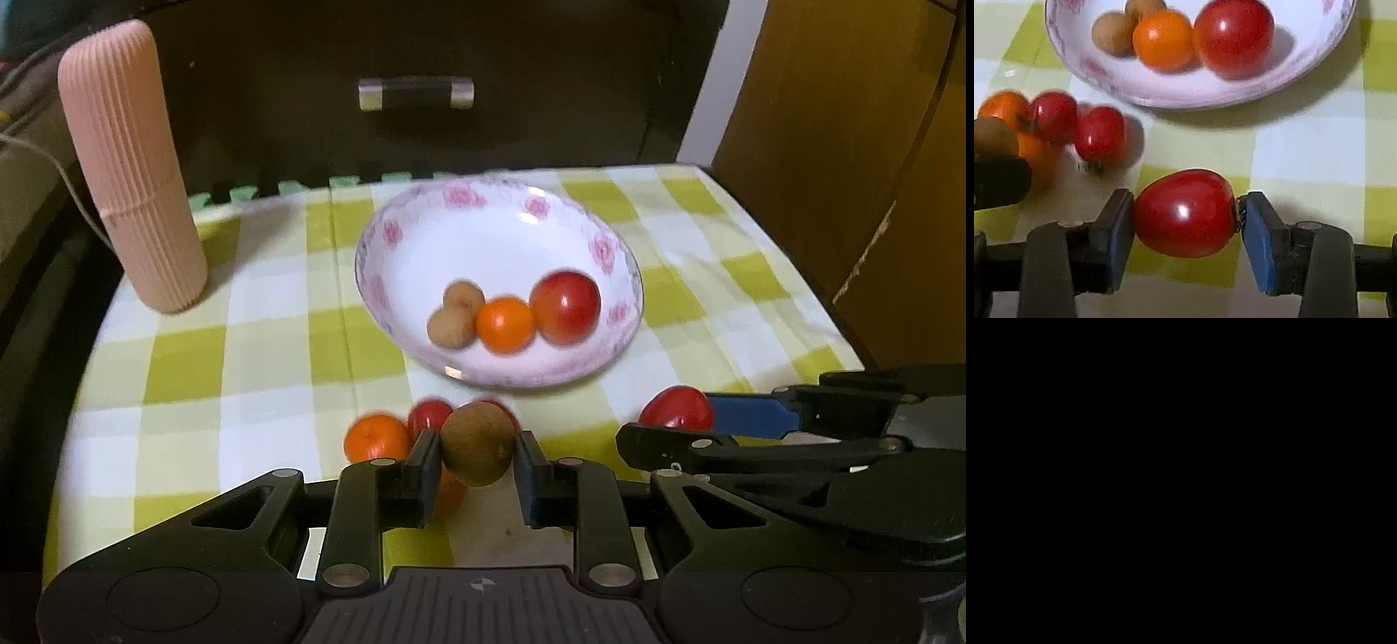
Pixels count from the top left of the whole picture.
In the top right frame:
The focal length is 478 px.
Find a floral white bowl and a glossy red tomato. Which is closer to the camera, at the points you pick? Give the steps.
Floral white bowl: at (1335, 25), depth ≈ 23.8 cm
Glossy red tomato: at (1185, 212), depth ≈ 13.0 cm
Comparison: 13.0 < 23.8
Closer: glossy red tomato
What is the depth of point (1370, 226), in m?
0.203
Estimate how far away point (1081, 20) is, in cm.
28.3
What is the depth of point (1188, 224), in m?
0.129
